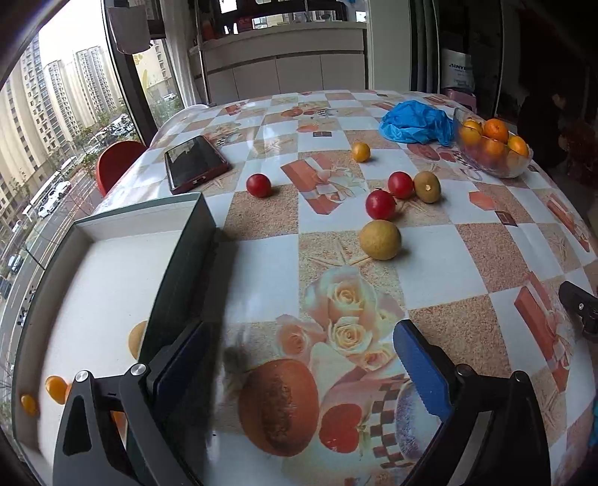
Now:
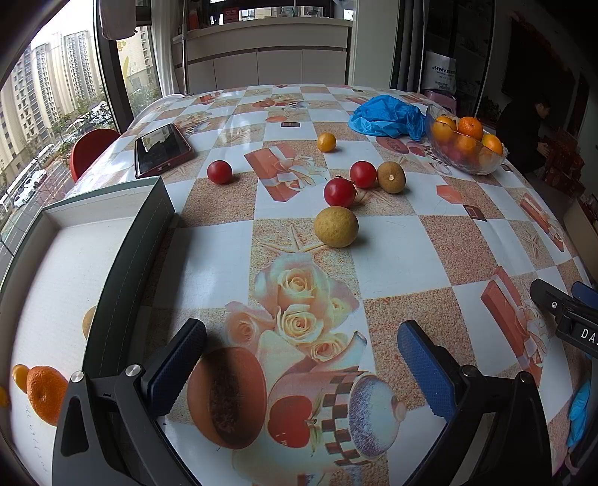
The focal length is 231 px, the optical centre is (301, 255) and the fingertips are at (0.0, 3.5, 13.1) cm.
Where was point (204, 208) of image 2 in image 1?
[246, 222]
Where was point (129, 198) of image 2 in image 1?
[170, 213]
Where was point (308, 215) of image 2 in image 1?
[352, 228]
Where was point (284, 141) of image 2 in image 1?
[319, 151]
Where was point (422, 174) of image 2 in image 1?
[454, 181]
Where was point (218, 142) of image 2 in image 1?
[252, 154]
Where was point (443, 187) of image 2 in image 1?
[475, 193]
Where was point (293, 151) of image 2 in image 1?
[330, 162]
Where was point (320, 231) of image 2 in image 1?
[367, 244]
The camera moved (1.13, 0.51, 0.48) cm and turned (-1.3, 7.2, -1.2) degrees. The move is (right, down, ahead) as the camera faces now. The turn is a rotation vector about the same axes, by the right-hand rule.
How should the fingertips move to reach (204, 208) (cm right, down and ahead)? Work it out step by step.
Same point in image 1: (246, 222)
Lens distortion: too large to triangulate
Depth ~ 17.3 cm
Right of the camera ~ -7.9 cm
Down from the camera ~ -3.8 cm
From the fingertips = (right, down, depth) - fingertips = (-7.9, -3.8, 17.3) - (0.0, 3.5, 13.1) = (-7.9, -7.3, 4.2) cm
Would closing now pinch that exact spot? no
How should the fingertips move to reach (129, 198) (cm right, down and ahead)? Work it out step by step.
Same point in image 1: (170, 213)
Lens distortion: too large to triangulate
Depth ~ 15.2 cm
Right of the camera ~ -14.7 cm
Down from the camera ~ -4.9 cm
From the fingertips = (right, down, depth) - fingertips = (-14.7, -4.9, 15.2) - (0.0, 3.5, 13.1) = (-14.7, -8.4, 2.1) cm
Would closing now pinch that exact spot? no
